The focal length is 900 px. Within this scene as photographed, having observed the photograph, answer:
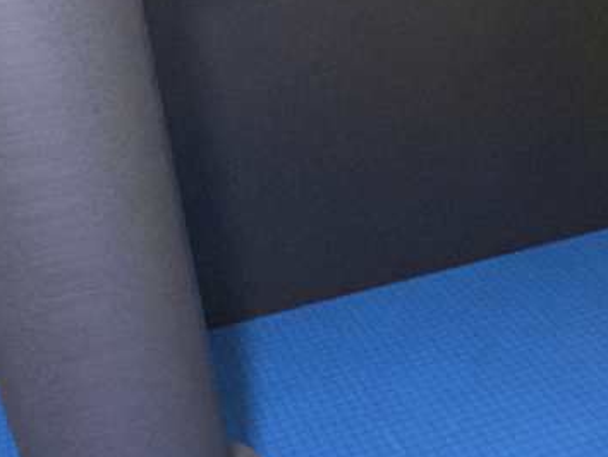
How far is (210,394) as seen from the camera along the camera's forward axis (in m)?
0.297

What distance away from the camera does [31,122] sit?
0.755 feet

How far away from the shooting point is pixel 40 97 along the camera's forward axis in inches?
8.99

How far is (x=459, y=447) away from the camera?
0.558 metres

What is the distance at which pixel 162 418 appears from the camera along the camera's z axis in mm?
277

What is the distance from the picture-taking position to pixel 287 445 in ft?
1.879
